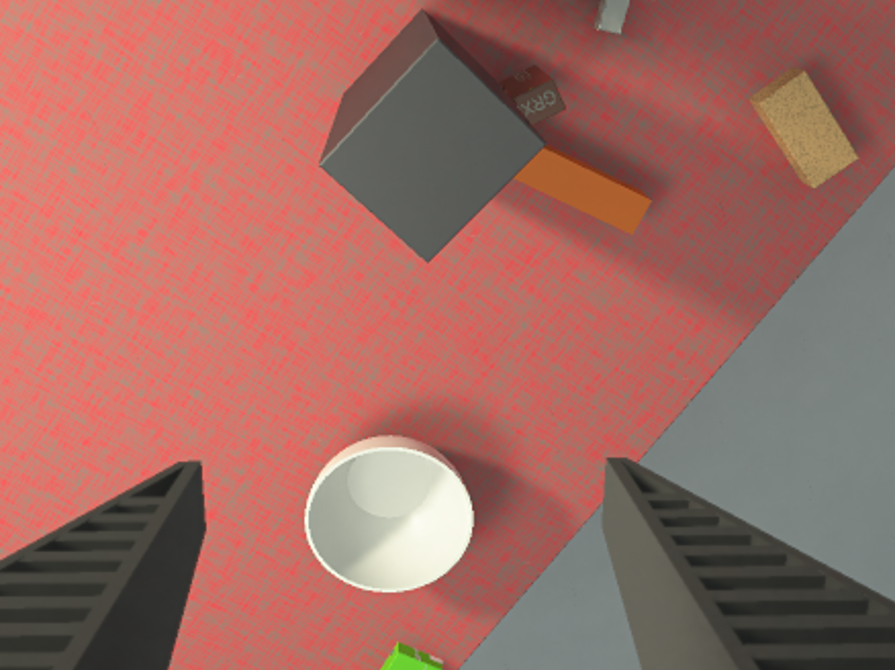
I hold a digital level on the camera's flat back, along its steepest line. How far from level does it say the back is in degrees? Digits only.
23
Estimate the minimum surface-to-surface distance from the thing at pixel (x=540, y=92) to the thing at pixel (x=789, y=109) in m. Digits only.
0.12
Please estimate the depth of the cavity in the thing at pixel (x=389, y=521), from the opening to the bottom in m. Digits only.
0.05
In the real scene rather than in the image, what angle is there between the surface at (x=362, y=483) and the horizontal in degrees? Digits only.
0
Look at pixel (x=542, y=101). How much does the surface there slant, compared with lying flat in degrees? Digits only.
1
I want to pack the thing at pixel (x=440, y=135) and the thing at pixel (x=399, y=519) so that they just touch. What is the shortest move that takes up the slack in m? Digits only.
0.17
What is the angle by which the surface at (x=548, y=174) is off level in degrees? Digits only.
0
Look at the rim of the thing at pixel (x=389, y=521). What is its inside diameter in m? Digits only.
0.10
